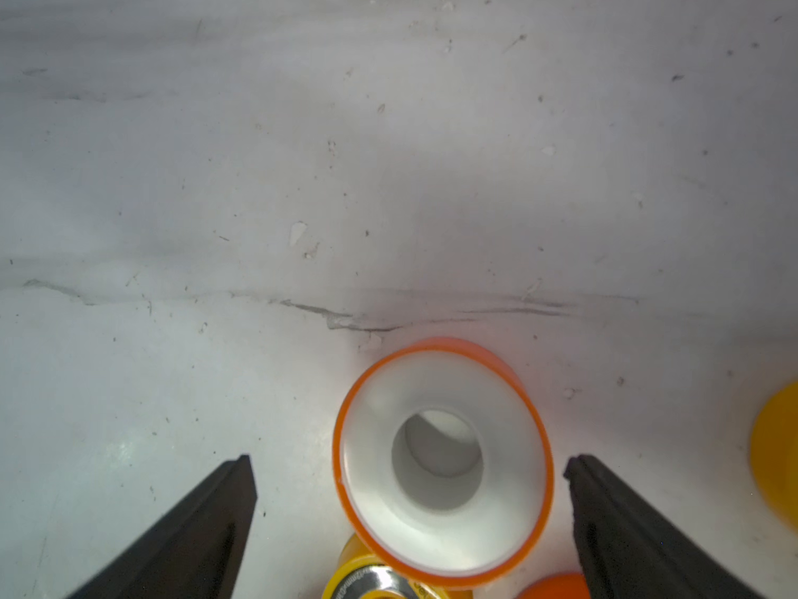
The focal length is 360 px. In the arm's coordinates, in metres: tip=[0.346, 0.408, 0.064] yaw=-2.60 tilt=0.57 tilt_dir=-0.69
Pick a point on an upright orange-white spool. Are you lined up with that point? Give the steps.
Upright orange-white spool: pixel (506, 460)
Spot straight below the gripper: (431, 421)
Error right in the picture ≈ 0.027 m
Error up in the picture ≈ -0.003 m
Picture right, in the arm's axes = (cos(yaw), sin(yaw)) = (cos(-2.60), sin(-2.60)) = (-0.857, -0.516)
Picture up, in the arm's axes = (-sin(yaw), cos(yaw)) = (0.516, -0.857)
Move = error right × picture right + error up × picture up = 0.027 × (-0.857, -0.516) + (-0.003) × (0.516, -0.857) = (-0.025, -0.011) m
New position = tip + move = (0.346, 0.408) + (-0.025, -0.011) = (0.321, 0.397) m
Length of the move = √((-0.025)² + (-0.011)²) = 0.027 m
Lined up (within 0.02 m)? 0.027 ≥ 0.02, so no
